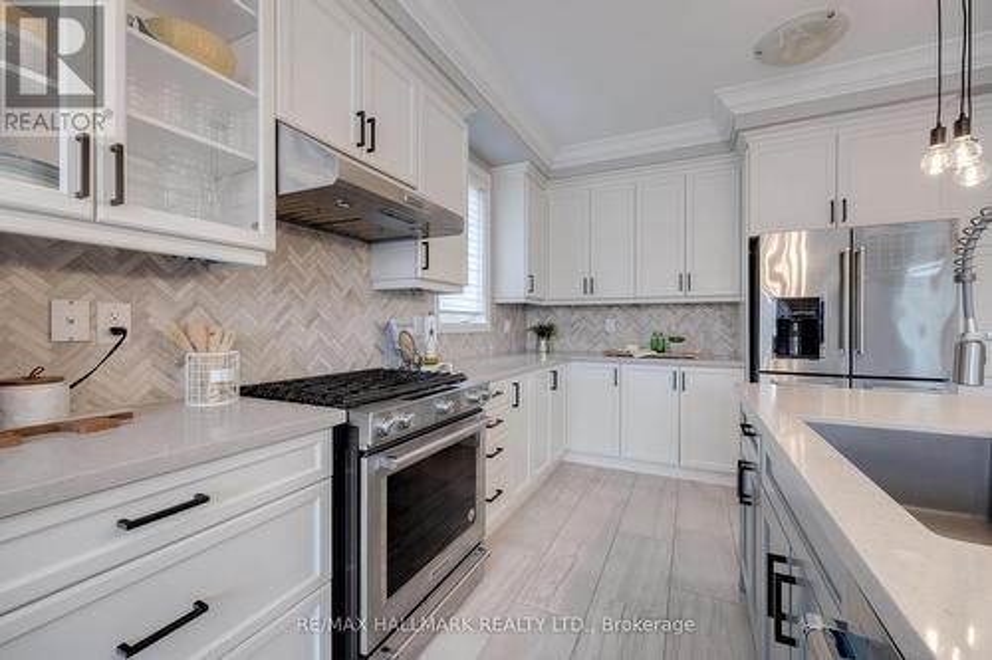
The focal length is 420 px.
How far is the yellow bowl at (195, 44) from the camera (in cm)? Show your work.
Edges: (145, 20), (235, 67)
True span ≈ 31.0 cm
Apparent span = sqrt((235 - 145)^2 + (67 - 20)^2) = 102 px
Distance from the camera = focal length * true span / apparent span = 420 * 31.0 / 102 = 127.6 cm
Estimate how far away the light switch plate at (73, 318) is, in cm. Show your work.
Edges: (70, 299), (70, 342)
True span ≈ 12.2 cm
Apparent span = 342 - 299 = 43 px
Distance from the camera = focal length * true span / apparent span = 420 * 12.2 / 43 = 119.2 cm
